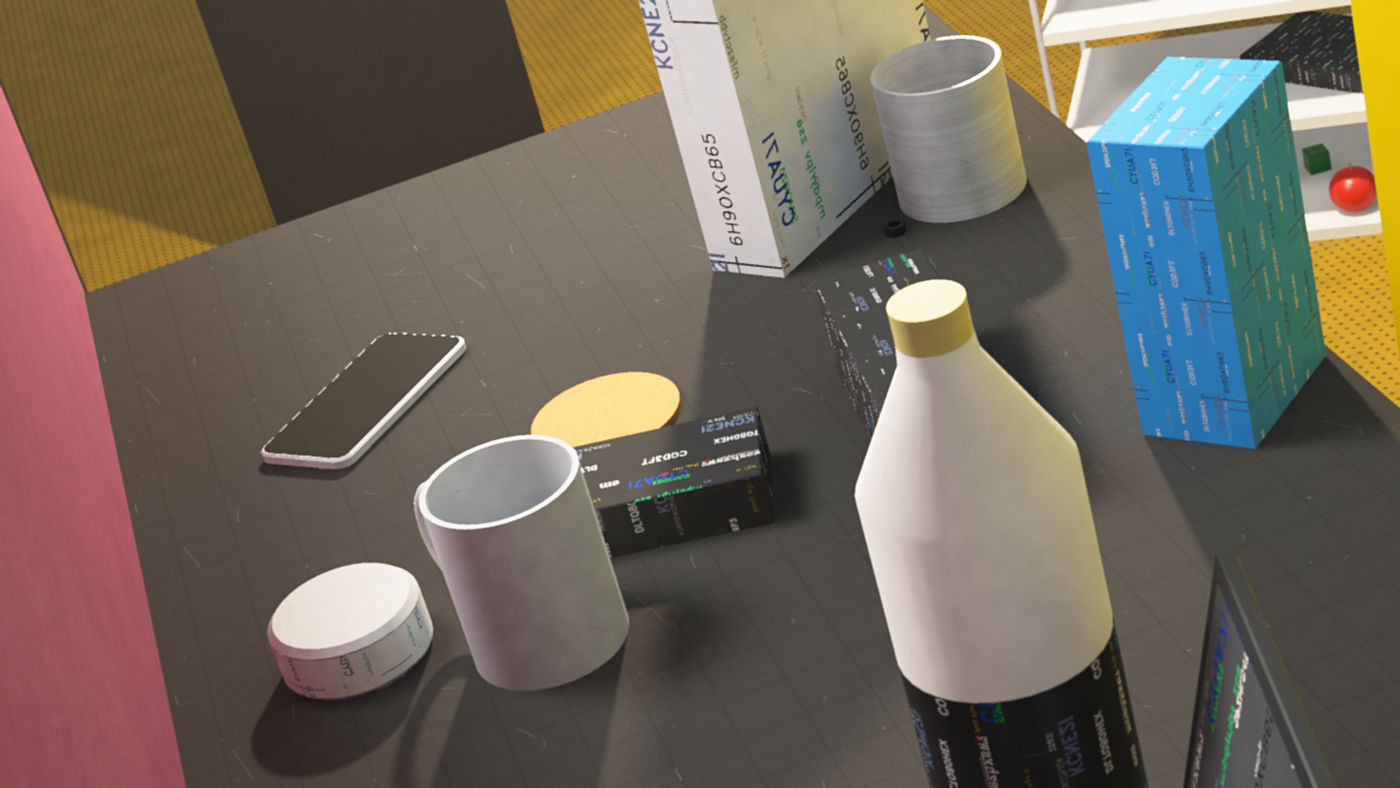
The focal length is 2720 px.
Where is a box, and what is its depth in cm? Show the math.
Pixel: (1209, 249)
Edges: (1177, 57), (1236, 446)
Span in pixels = sqrt((1236 - 1177)**2 + (446 - 57)**2) = 393 px
Actual span ~ 20.9 cm
Distance = focal length * actual span / span in pixels = 2720 * 20.9 / 393 = 144.7 cm
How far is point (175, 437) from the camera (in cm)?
175.9
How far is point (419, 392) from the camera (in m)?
1.72
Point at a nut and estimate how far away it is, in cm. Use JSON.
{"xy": [895, 228], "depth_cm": 174.8}
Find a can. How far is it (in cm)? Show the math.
Pixel: (350, 632)
Edges: (277, 661), (423, 602)
Span in pixels = sqrt((423 - 277)**2 + (661 - 602)**2) = 157 px
Actual span ~ 8.3 cm
Distance = focal length * actual span / span in pixels = 2720 * 8.3 / 157 = 143.8 cm
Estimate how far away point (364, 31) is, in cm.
403.7
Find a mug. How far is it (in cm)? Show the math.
Pixel: (525, 564)
Edges: (483, 445), (559, 684)
Span in pixels = sqrt((559 - 483)**2 + (684 - 445)**2) = 251 px
Actual span ~ 13.3 cm
Distance = focal length * actual span / span in pixels = 2720 * 13.3 / 251 = 144.1 cm
